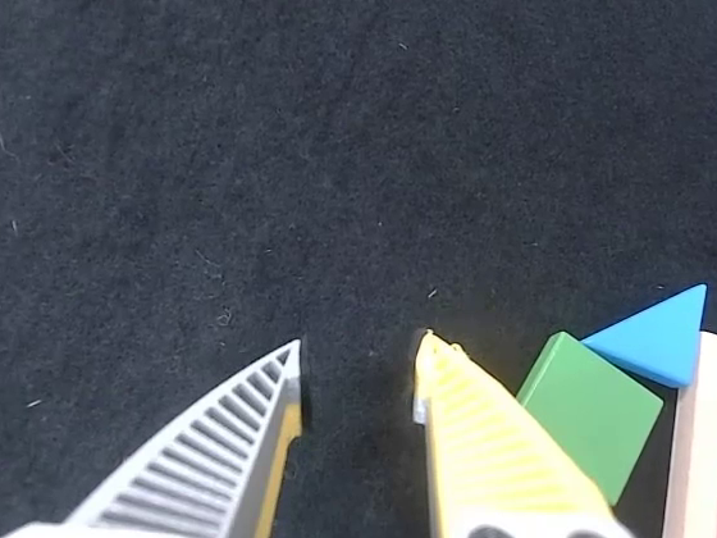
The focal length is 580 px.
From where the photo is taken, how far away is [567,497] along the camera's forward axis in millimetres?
89

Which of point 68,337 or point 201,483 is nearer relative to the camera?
point 201,483

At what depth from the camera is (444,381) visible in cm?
12.3

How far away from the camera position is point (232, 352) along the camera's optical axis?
16.4 centimetres

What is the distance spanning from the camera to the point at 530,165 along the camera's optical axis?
199 mm

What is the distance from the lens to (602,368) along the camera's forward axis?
169mm

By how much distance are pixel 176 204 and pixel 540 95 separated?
13.1cm

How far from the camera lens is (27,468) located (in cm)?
14.8

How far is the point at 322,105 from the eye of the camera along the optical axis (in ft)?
0.638

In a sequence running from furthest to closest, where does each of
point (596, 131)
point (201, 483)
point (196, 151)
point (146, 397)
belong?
point (596, 131), point (196, 151), point (146, 397), point (201, 483)

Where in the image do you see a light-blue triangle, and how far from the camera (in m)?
(653, 336), 0.179 m

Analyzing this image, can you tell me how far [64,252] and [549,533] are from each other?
146mm

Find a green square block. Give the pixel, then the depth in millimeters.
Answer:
(589, 406), 165 millimeters

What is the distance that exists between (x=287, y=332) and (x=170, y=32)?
4.32 inches

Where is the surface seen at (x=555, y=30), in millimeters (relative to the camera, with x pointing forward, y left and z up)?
(219, -73, 89)

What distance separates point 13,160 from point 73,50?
4.2 centimetres

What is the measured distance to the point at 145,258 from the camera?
6.66 inches

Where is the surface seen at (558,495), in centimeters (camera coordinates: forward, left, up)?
(8.9, -3.0, -3.4)

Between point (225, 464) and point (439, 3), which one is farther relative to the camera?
point (439, 3)
